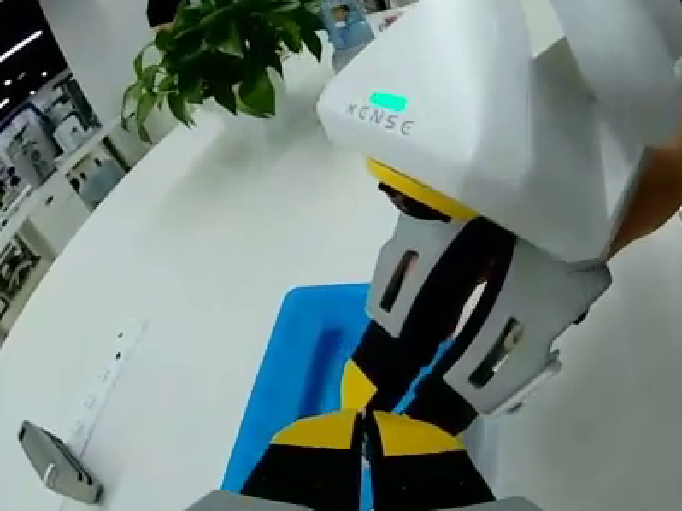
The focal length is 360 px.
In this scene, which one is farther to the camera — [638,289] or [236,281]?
[236,281]

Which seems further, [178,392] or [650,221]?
[178,392]

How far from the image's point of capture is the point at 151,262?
0.487m

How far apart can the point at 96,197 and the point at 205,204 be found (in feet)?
10.154

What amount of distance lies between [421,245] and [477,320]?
3.5cm

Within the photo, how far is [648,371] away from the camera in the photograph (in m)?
0.167

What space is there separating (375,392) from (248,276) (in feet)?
0.882

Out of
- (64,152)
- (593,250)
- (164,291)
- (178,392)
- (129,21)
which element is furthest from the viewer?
(64,152)

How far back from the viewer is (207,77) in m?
0.479

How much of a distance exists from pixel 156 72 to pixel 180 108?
7.8 cm

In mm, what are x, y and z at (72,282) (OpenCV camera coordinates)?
(-534, 63, 569)

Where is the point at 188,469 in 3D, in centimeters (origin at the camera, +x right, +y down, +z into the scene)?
(-13.1, 18.1, 24.6)

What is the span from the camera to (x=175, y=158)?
782 mm

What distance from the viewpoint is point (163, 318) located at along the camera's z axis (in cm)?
39.0

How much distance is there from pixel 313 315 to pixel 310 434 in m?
0.188

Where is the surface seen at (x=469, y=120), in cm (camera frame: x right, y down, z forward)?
(2.1, -2.2, 5.4)

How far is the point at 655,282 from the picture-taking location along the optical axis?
20.2cm

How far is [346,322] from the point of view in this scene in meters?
0.281

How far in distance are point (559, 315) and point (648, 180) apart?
0.052 m

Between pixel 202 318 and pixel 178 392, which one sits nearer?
pixel 178 392

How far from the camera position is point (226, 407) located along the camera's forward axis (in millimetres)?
279

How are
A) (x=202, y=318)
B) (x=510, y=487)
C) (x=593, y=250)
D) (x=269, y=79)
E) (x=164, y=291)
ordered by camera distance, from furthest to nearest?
(x=269, y=79) → (x=164, y=291) → (x=202, y=318) → (x=510, y=487) → (x=593, y=250)

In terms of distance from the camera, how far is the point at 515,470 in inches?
6.76
